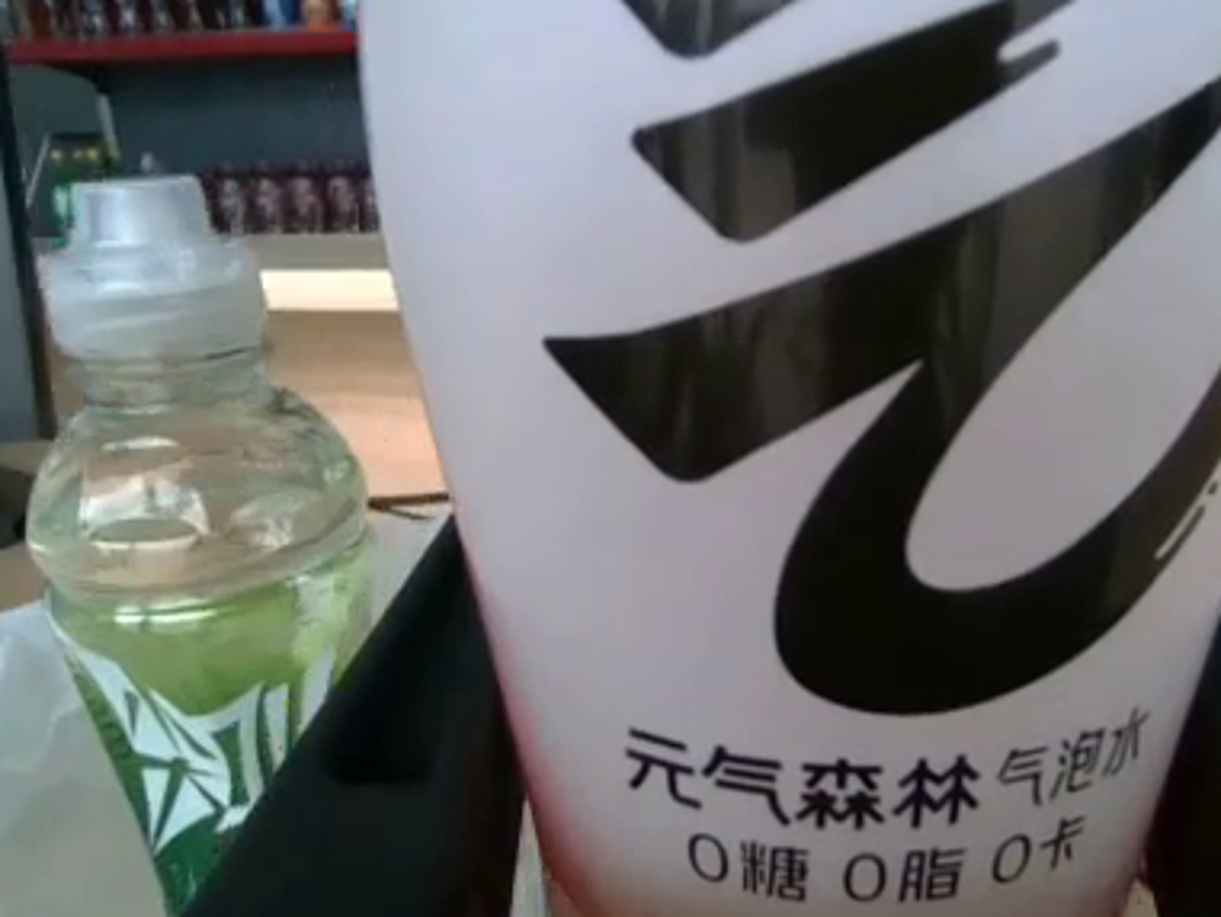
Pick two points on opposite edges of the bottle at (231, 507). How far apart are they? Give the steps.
Physical size ≈ 6.2 cm
Endpoints: (51, 582), (350, 459)
Size in pixels = sqrt((350 - 51)^2 + (582 - 459)^2) = 323 px
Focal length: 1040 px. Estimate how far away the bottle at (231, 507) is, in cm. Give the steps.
Distance from the camera = focal length * physical size / size in pixels = 1040 * 6.2 / 323 = 20.0 cm
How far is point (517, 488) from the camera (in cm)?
6.7
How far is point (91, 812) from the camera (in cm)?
25.1
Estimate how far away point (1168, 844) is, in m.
0.09
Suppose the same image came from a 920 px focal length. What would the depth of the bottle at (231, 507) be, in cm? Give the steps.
Distance from the camera = focal length * physical size / size in pixels = 920 * 6.2 / 323 = 17.7 cm
